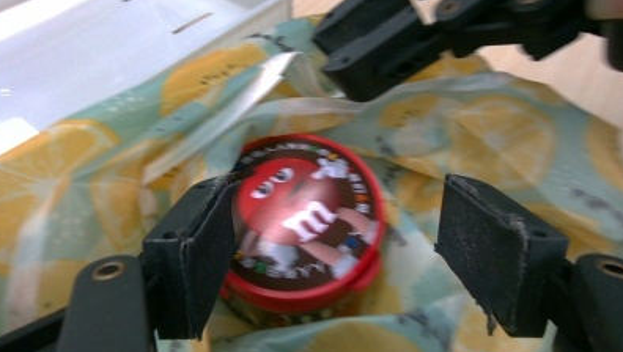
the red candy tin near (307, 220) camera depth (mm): 113
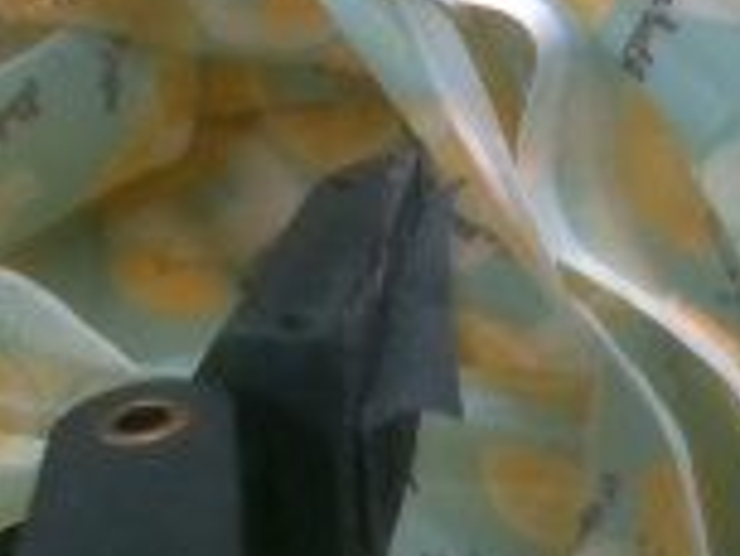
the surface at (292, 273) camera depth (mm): 83
